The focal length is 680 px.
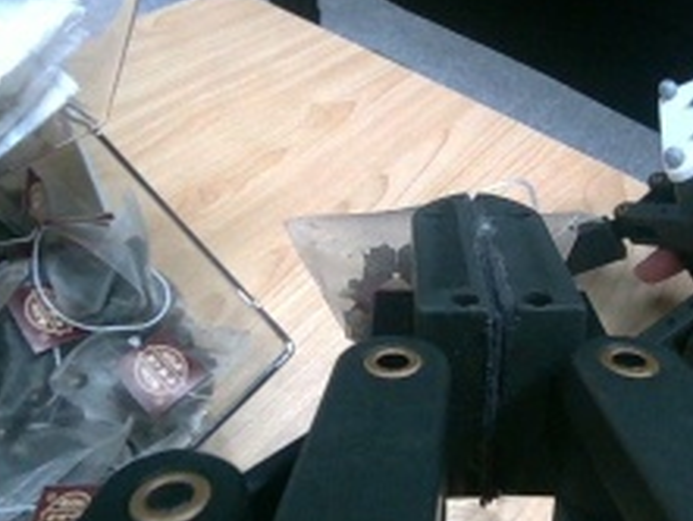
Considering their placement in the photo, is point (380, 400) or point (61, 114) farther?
point (61, 114)

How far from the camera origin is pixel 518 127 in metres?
0.43

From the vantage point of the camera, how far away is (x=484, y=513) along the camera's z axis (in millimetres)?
254

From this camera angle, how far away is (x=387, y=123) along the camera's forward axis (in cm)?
42.7

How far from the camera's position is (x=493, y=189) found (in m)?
0.39

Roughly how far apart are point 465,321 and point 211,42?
447 millimetres

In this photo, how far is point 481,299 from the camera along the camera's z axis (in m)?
0.08

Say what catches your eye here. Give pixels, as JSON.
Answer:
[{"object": "clear box", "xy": [101, 92]}]

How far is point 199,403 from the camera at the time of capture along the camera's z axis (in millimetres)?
216

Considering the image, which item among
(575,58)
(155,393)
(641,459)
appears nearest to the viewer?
(641,459)

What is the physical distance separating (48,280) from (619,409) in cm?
18.4

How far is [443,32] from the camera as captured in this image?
143.6cm

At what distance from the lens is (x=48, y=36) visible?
0.528 feet

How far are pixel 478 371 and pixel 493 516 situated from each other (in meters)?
0.19

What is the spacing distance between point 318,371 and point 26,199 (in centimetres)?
13.5

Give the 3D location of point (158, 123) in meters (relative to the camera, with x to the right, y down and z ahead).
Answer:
(-0.112, -0.082, 0.415)

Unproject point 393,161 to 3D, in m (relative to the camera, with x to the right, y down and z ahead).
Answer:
(0.029, -0.059, 0.400)

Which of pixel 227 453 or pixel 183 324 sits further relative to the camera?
pixel 227 453
